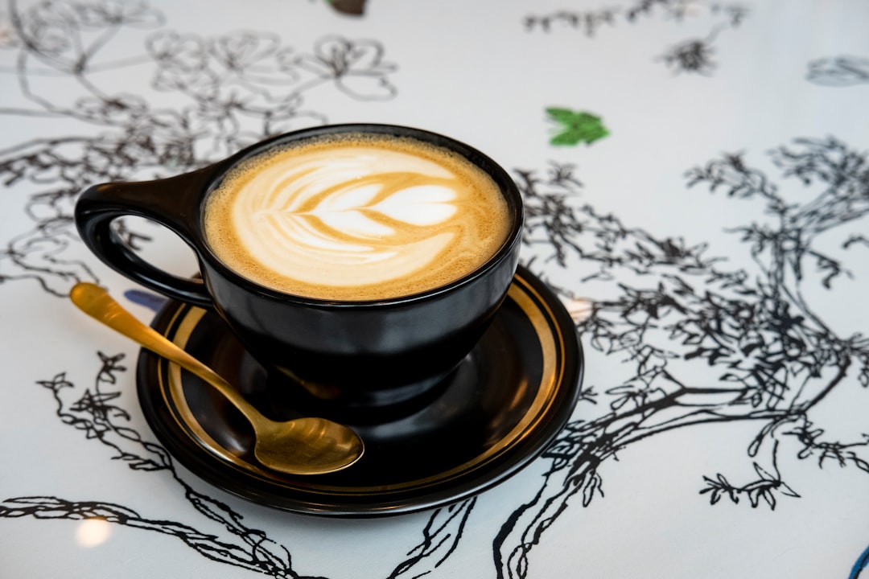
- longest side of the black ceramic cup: 13cm
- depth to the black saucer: 40cm
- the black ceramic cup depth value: 38cm
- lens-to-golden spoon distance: 40cm
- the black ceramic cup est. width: 8cm
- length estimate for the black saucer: 14cm
